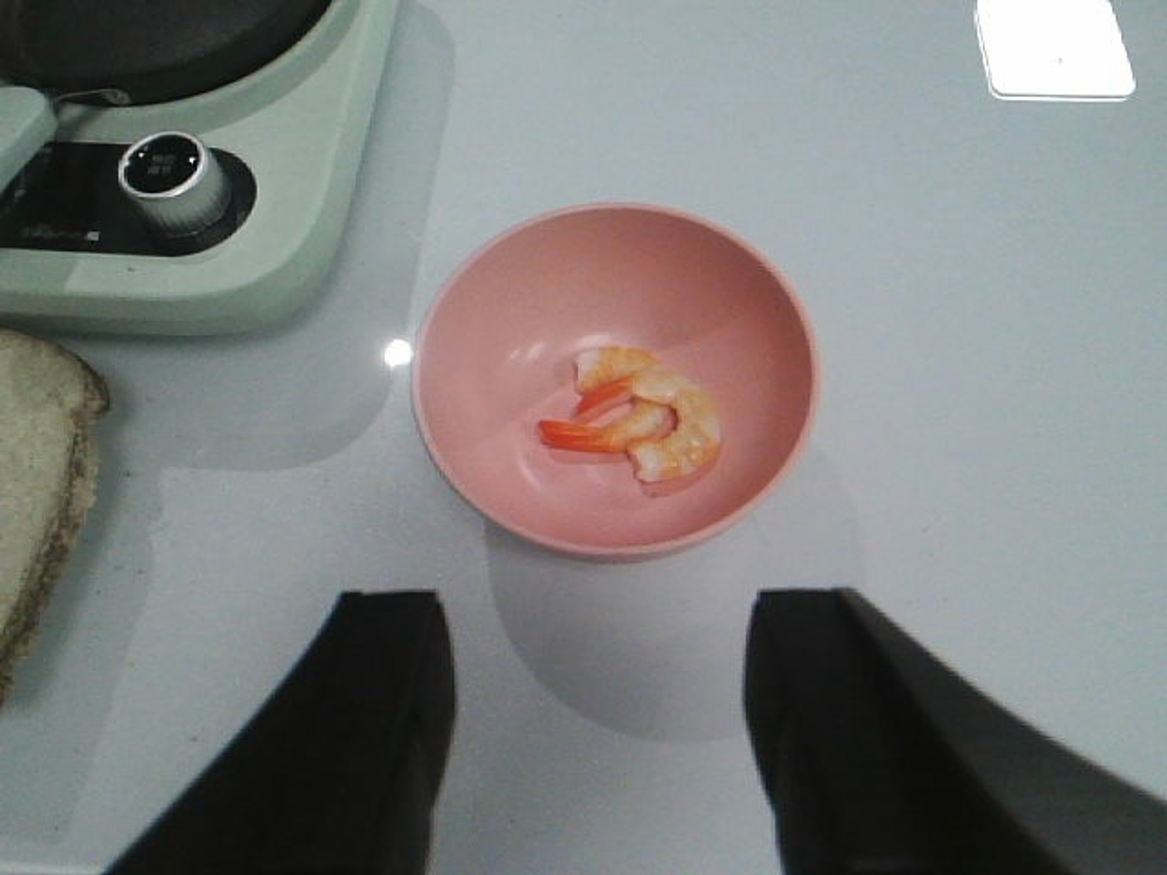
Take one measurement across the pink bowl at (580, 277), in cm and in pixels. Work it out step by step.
Physical span ≈ 13.2 cm
Edges: (414, 381), (815, 381)
Span in pixels = 815 − 414 = 401 px
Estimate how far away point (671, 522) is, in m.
0.317
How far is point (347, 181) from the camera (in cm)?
35.7
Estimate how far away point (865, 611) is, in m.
0.103
